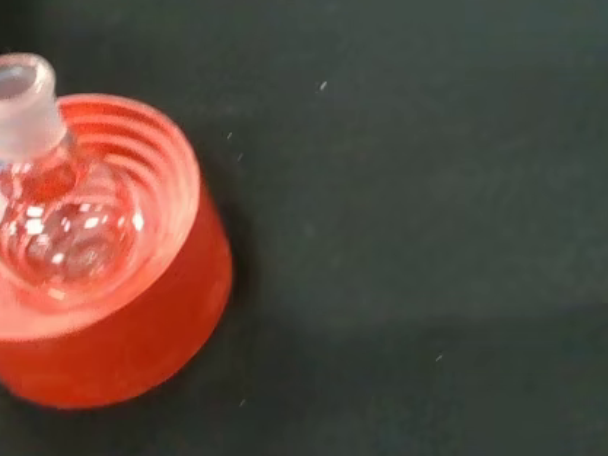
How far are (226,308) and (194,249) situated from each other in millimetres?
40

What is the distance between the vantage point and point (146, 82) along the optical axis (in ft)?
1.21

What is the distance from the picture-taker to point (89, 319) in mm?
252

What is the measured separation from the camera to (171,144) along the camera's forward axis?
289mm

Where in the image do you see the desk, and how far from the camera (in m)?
(481, 130), 0.334 m

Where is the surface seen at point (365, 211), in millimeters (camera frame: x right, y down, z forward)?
(22, -6, 319)

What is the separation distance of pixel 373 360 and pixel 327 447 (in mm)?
32

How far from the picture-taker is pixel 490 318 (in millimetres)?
289

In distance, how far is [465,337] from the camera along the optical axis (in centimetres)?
28.7

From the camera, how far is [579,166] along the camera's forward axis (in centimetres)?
31.9

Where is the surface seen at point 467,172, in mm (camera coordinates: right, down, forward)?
(59, -20, 324)

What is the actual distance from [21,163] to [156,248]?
4.7 cm

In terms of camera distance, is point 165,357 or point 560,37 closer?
point 165,357

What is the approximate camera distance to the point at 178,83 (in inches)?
14.45

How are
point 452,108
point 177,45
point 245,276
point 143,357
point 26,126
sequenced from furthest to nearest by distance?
point 177,45, point 452,108, point 245,276, point 143,357, point 26,126

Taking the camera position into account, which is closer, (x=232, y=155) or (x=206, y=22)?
(x=232, y=155)

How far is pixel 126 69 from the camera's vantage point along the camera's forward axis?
37.6cm
